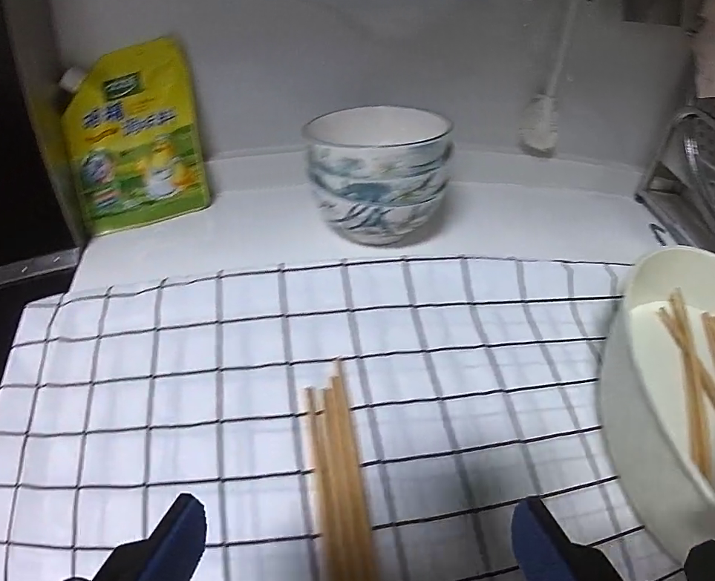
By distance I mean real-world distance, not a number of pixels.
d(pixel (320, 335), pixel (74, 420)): 18 cm
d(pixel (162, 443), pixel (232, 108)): 31 cm
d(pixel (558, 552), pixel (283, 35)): 43 cm
